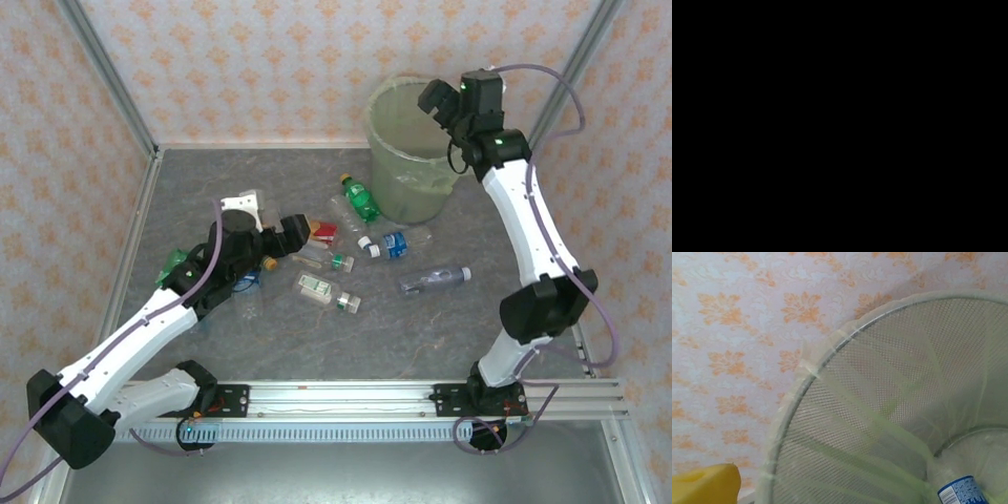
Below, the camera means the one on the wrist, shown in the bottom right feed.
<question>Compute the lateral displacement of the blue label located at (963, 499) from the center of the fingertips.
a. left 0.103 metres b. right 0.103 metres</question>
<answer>b</answer>
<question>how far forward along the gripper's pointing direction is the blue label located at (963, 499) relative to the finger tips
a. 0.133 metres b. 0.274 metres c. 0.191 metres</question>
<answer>c</answer>
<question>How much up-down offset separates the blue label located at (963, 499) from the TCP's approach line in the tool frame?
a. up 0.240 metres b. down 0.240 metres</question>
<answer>b</answer>
